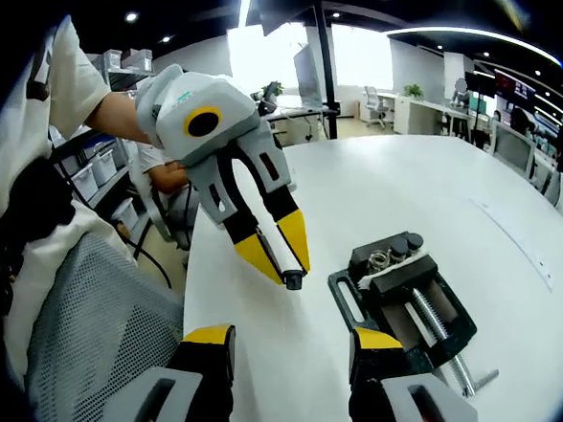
Say which is more distant from the camera: the surface at (x=170, y=227) or the surface at (x=171, y=312).
The surface at (x=170, y=227), by depth.
Say which is more distant from the camera: the surface at (x=326, y=214) or the surface at (x=375, y=147).
The surface at (x=375, y=147), by depth.
Say which is more distant from the camera: the surface at (x=224, y=238) or the surface at (x=227, y=147).
The surface at (x=224, y=238), by depth.
Tell me the distance from the viewpoint to the surface at (x=283, y=277). (Unit: cm)
15.9 centimetres.
What is the Euclidean distance between the surface at (x=224, y=238) and the surface at (x=375, y=147) (cm)?
I'd say 52.7 centimetres.
Please estimate how far the surface at (x=170, y=227) lies from the surface at (x=326, y=214). (Unit: cm)
About 92.2 centimetres.
